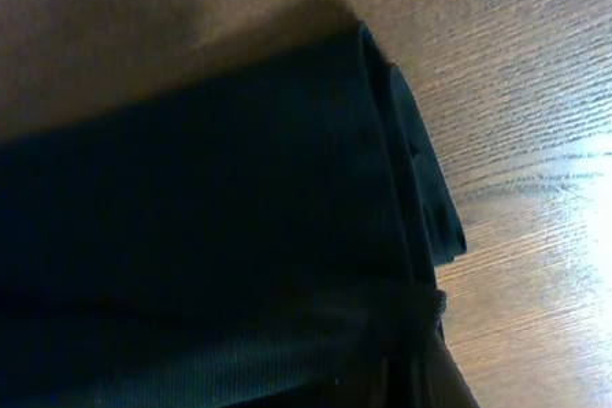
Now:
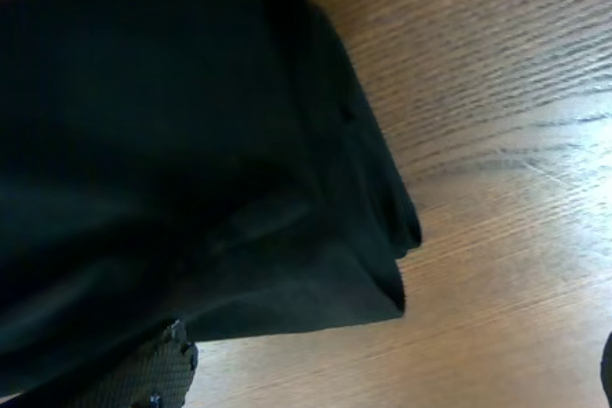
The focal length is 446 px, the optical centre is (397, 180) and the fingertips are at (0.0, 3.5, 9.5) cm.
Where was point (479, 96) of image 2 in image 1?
[521, 132]
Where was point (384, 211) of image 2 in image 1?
[437, 222]
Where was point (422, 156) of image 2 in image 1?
[473, 179]
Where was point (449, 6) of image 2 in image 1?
[499, 63]
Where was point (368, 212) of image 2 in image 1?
[427, 224]
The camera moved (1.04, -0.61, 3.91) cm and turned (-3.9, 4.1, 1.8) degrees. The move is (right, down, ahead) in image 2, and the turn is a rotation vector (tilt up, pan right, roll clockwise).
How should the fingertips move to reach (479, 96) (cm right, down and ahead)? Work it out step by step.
Same point in image 1: (521, 132)
Lens distortion: small
With the camera's turn undone = (521, 132) rotated by (3.9, -4.1, -1.8) degrees = (486, 99)
Shift in x = 486 − 479 = 7 px, too small to triangulate
Depth ≈ 15.2 cm
Right of the camera = (x − centre x) × depth ÷ focal length = (479 − 397) × 15.2 ÷ 446 = 2.8 cm
Down from the camera = (y − centre y) × depth ÷ focal length = (96 − 180) × 15.2 ÷ 446 = -2.9 cm
From the fingertips = (right, down, depth) − fingertips = (2.8, -2.9, 15.2) − (0.0, 3.5, 9.5) = (2.8, -6.4, 5.7) cm
Between the fingers? no
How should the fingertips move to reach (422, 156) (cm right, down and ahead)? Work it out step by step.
Same point in image 1: (473, 179)
Lens distortion: small
With the camera's turn undone = (473, 179) rotated by (3.9, -4.1, -1.8) degrees = (440, 147)
Shift in x = 440 − 422 = 18 px
Pixels from centre = 440 − 397 = 43 px
Depth = (focal length × move right − pixels from centre × move ahead) ÷ shift = (446 × 1.04 − 43 × 3.91) ÷ 18 = (463.84 − 168.13) ÷ 18 = 295.71 ÷ 18 = 16.4 cm
Right of the camera = (x − centre x) × depth ÷ focal length = (422 − 397) × 16.4 ÷ 446 = 0.9 cm
Down from the camera = (y − centre y) × depth ÷ focal length = (156 − 180) × 16.4 ÷ 446 = -0.9 cm
From the fingertips = (right, down, depth) − fingertips = (0.9, -0.9, 16.4) − (0.0, 3.5, 9.5) = (0.9, -4.4, 6.9) cm
Between the fingers? no
